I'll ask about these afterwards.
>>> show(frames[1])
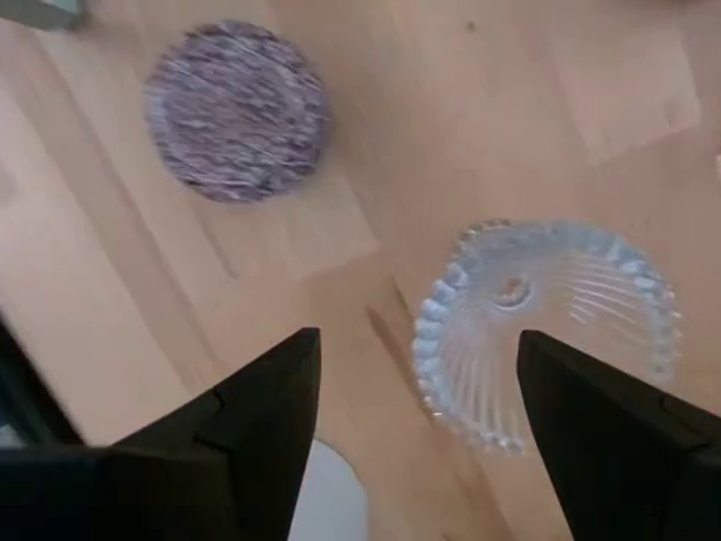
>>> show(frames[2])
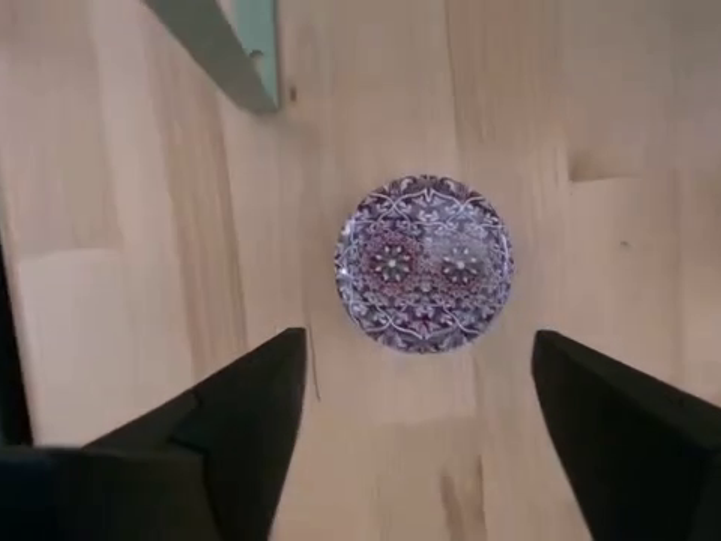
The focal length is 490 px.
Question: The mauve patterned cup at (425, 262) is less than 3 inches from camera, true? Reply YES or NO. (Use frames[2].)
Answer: NO.

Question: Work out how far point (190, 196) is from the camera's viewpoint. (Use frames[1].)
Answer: Approximately 8.5 inches.

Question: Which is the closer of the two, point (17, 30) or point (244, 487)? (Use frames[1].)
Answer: Looks like point (244, 487).

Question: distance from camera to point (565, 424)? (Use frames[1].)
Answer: It's about 3.3 inches away.

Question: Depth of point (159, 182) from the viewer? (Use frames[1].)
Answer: 8.5 inches.

